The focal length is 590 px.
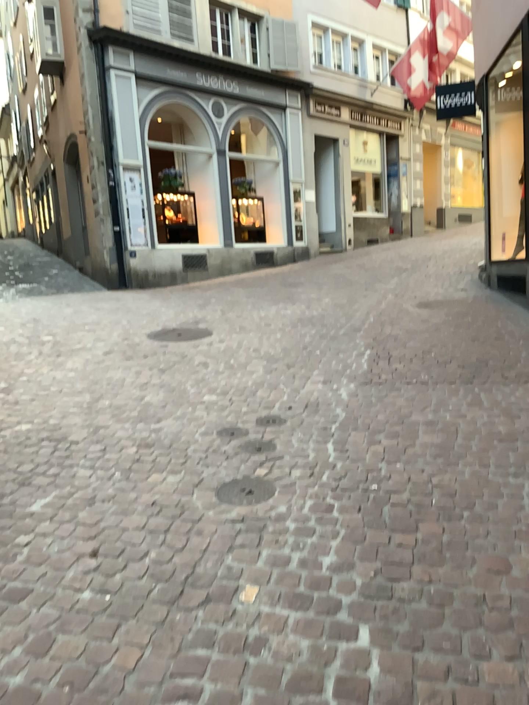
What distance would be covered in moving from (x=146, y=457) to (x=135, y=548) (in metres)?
0.91

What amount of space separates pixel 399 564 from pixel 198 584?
730mm

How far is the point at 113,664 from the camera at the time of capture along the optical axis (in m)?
1.75

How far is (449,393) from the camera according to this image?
394 cm

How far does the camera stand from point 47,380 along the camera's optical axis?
4.75 metres

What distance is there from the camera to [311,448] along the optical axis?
325cm

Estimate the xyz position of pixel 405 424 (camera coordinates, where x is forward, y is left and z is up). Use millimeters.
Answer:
(3488, -840, -471)

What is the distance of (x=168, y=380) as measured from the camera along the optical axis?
4664mm

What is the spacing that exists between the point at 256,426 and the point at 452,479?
4.21ft

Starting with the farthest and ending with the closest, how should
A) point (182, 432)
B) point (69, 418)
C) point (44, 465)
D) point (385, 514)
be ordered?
point (69, 418) > point (182, 432) > point (44, 465) > point (385, 514)

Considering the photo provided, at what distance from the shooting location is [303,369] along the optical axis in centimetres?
485

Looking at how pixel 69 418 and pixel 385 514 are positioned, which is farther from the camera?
pixel 69 418

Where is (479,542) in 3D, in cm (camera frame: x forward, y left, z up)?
(223, -82, -75)

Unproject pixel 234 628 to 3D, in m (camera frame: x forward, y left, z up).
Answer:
(1.86, 0.09, -0.90)

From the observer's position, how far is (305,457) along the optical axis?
3145 millimetres

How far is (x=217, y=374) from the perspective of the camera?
15.8 ft

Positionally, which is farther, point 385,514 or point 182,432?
point 182,432

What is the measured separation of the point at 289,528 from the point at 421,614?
0.69 meters

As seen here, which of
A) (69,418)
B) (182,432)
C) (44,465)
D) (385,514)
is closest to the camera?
(385,514)

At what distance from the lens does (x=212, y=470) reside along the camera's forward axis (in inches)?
120

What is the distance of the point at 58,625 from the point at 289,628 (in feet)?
2.49

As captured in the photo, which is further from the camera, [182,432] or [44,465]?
[182,432]

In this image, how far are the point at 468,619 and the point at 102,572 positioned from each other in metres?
1.29
